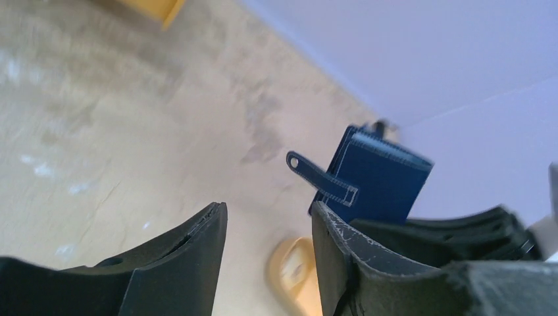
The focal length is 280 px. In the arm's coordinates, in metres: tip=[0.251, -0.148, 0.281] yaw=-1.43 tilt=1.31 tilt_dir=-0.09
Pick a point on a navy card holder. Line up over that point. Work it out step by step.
Navy card holder: at (368, 185)
Spot straight below the gripper: (125, 245)
Error right in the image ≈ 0.121 m
Error up in the image ≈ 0.040 m
Image right, in the arm's axes = (cos(yaw), sin(yaw)) = (cos(-1.43), sin(-1.43)) = (0.140, -0.990)
Image up, in the arm's axes = (-sin(yaw), cos(yaw)) = (0.990, 0.140)
Move = error right × image right + error up × image up = 0.121 × (0.140, -0.990) + 0.040 × (0.990, 0.140) = (0.057, -0.114) m
New position = tip + move = (0.251, -0.148) + (0.057, -0.114) = (0.308, -0.262) m
Length of the move = √(0.057² + (-0.114)²) = 0.127 m
Lined up already (within 0.02 m)? 0.127 ≥ 0.02, so no
